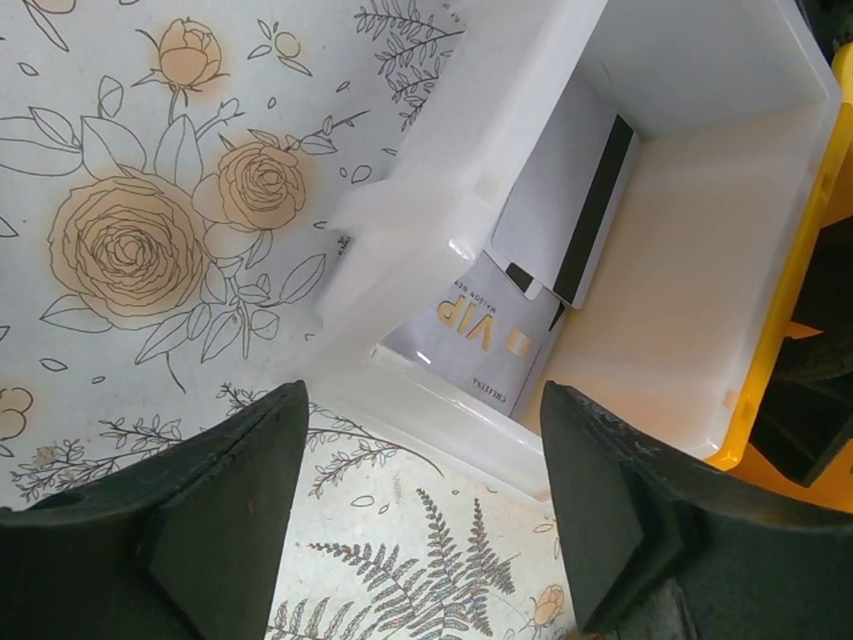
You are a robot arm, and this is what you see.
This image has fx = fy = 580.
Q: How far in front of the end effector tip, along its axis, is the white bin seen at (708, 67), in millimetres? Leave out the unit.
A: 123
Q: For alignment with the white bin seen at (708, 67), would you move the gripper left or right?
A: right
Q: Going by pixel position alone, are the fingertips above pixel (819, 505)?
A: yes
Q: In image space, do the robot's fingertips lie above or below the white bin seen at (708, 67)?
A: below
